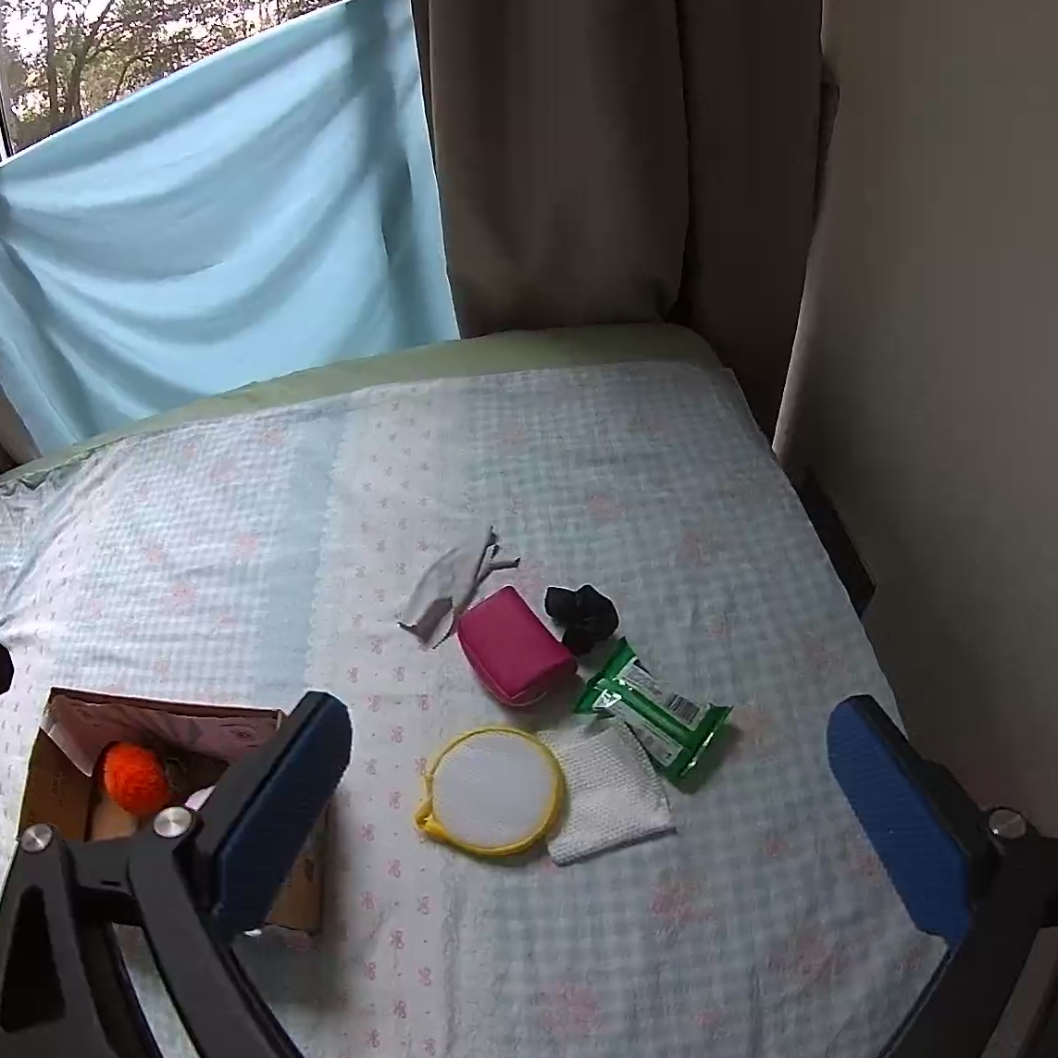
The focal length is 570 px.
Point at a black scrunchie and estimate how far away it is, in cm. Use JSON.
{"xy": [581, 616], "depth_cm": 49.2}
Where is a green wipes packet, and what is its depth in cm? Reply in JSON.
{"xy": [655, 720], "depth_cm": 42.9}
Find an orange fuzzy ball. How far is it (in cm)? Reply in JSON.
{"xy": [133, 776], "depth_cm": 36.2}
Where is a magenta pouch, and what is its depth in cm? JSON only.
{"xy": [515, 646], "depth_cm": 47.5}
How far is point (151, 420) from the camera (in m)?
0.794
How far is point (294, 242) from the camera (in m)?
0.864
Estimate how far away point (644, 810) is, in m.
0.408
